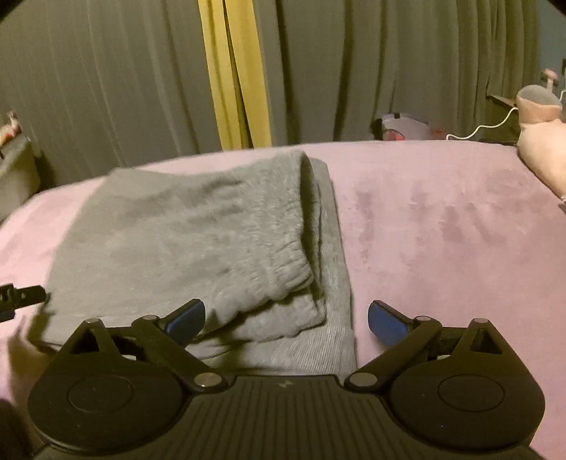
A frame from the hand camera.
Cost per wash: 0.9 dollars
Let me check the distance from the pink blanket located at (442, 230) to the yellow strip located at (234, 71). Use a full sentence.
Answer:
The straight-line distance between the pink blanket located at (442, 230) and the yellow strip located at (234, 71) is 100.2 cm.
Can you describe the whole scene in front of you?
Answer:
A folded grey cloth lies on a pink, soft-looking surface, with the dark tips of a gripper in the foreground. Behind it hangs a grey curtain with a yellow vertical strip. A few partly visible items sit around the edges, including a pale, rounded object on the right.
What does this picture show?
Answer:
It shows a piece of folded grey fabric on a pink surface, seen from behind a dark two-fingered gripper.
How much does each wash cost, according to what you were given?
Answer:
Each wash costs 0.9 dollars.
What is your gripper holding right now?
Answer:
Nothing that I can see.
